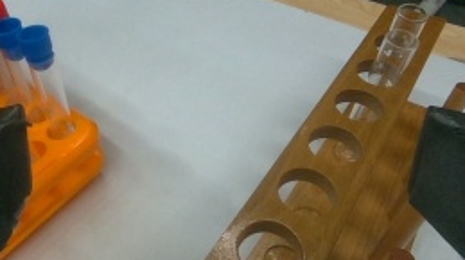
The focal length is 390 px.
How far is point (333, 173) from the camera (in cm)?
15.9
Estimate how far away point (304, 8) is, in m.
0.455
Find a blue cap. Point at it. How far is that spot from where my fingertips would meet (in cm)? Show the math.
Where the fingertips would meet: pixel (209, 128), depth ≈ 11.2 cm
Blue cap: pixel (35, 40), depth ≈ 19.0 cm
Forward = object depth - fingertip depth = 19.0 - 11.2 = 7.8 cm
Right of the fingertips ≈ -7.9 cm
Down from the fingertips ≈ -3.7 cm
Straight-line distance = sqrt(forward^2 + right^2 + down^2) = sqrt(7.8^2 + (-7.9)^2 + (-3.7)^2) = 11.7 cm
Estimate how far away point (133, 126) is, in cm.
30.4
